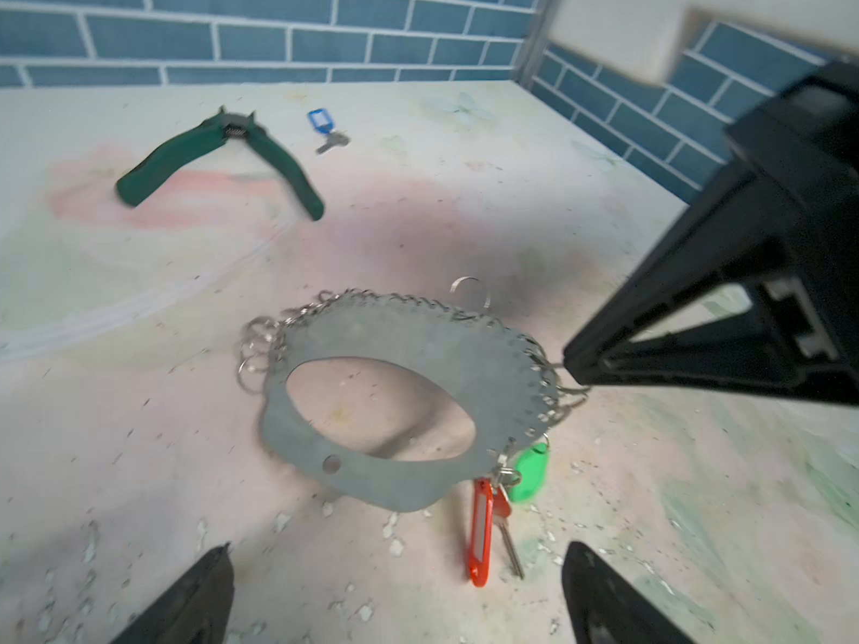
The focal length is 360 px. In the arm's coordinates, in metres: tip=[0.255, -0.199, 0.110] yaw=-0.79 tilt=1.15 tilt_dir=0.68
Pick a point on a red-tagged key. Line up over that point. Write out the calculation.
Red-tagged key: at (479, 535)
Going straight down, the gripper lands at: (340, 609)
Gap right in the picture ≈ 0.066 m
Gap up in the picture ≈ 0.029 m
Picture right, in the arm's axes = (cos(yaw), sin(yaw)) = (cos(-0.79), sin(-0.79)) = (0.704, -0.710)
Picture up, in the arm's axes = (-sin(yaw), cos(yaw)) = (0.710, 0.704)
Move = gap right · picture right + gap up · picture up = 0.066 · (0.704, -0.710) + 0.029 · (0.710, 0.704) = (0.067, -0.026) m
Goal = tip + move = (0.255, -0.199) + (0.067, -0.026) = (0.322, -0.225) m
Distance to move = √(0.067² + (-0.026)²) = 0.072 m
Lined up before the move (within 0.02 m)? 0.072 ≥ 0.02, so no
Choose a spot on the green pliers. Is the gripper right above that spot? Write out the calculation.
Green pliers: at (183, 150)
Going straight down, the gripper lands at: (340, 609)
Gap right in the picture ≈ -0.169 m
Gap up in the picture ≈ 0.312 m
Picture right, in the arm's axes = (cos(yaw), sin(yaw)) = (cos(-0.79), sin(-0.79)) = (0.704, -0.710)
Picture up, in the arm's axes = (-sin(yaw), cos(yaw)) = (0.710, 0.704)
Move = gap right · picture right + gap up · picture up = -0.169 · (0.704, -0.710) + 0.312 · (0.710, 0.704) = (0.103, 0.340) m
Goal = tip + move = (0.255, -0.199) + (0.103, 0.340) = (0.358, 0.141) m
Distance to move = √(0.103² + 0.340²) = 0.355 m
Lined up (within 0.02 m)? 0.355 ≥ 0.02, so no
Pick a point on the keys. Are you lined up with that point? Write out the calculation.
Keys: at (325, 126)
Going straight down, the gripper lands at: (340, 609)
Gap right in the picture ≈ -0.058 m
Gap up in the picture ≈ 0.430 m
Picture right, in the arm's axes = (cos(yaw), sin(yaw)) = (cos(-0.79), sin(-0.79)) = (0.704, -0.710)
Picture up, in the arm's axes = (-sin(yaw), cos(yaw)) = (0.710, 0.704)
Move = gap right · picture right + gap up · picture up = -0.058 · (0.704, -0.710) + 0.430 · (0.710, 0.704) = (0.264, 0.344) m
Goal = tip + move = (0.255, -0.199) + (0.264, 0.344) = (0.519, 0.145) m
Distance to move = √(0.264² + 0.344²) = 0.434 m
Lined up (within 0.02 m)? 0.434 ≥ 0.02, so no
